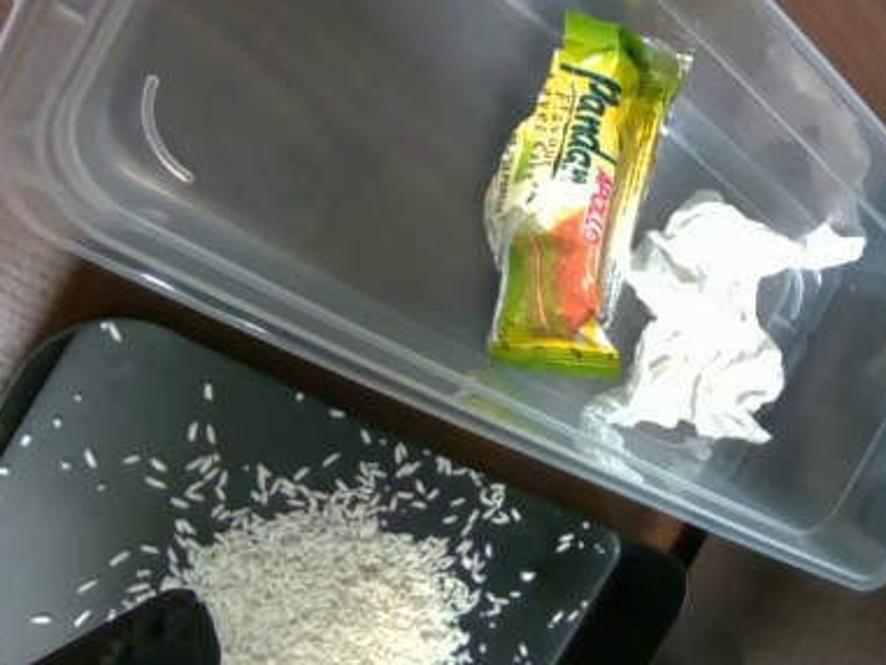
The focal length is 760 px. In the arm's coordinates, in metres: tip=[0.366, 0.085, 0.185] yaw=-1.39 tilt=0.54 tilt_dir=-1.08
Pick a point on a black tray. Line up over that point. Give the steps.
Black tray: at (105, 396)
Going straight down, the gripper lands at: (275, 315)
Error right in the picture ~ -0.052 m
Error up in the picture ~ -0.022 m
Picture right, in the arm's axes = (cos(yaw), sin(yaw)) = (cos(-1.39), sin(-1.39)) = (0.180, -0.984)
Picture up, in the arm's axes = (-sin(yaw), cos(yaw)) = (0.984, 0.180)
Move = error right * picture right + error up * picture up = -0.052 * (0.180, -0.984) + (-0.022) * (0.984, 0.180) = (-0.031, 0.047) m
New position = tip + move = (0.366, 0.085) + (-0.031, 0.047) = (0.335, 0.132) m
Length of the move = sqrt((-0.031)**2 + 0.047**2) = 0.056 m
Lined up before moving (within 0.02 m)? 0.056 >= 0.02, so no
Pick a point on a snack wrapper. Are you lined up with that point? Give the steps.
Snack wrapper: at (563, 196)
Going straight down, the gripper lands at: (275, 315)
Error right in the picture ~ 0.090 m
Error up in the picture ~ 0.038 m
Picture right, in the arm's axes = (cos(yaw), sin(yaw)) = (cos(-1.39), sin(-1.39)) = (0.180, -0.984)
Picture up, in the arm's axes = (-sin(yaw), cos(yaw)) = (0.984, 0.180)
Move = error right * picture right + error up * picture up = 0.090 * (0.180, -0.984) + 0.038 * (0.984, 0.180) = (0.054, -0.082) m
New position = tip + move = (0.366, 0.085) + (0.054, -0.082) = (0.420, 0.003) m
Length of the move = sqrt(0.054**2 + (-0.082)**2) = 0.098 m
Lined up (within 0.02 m)? 0.098 >= 0.02, so no
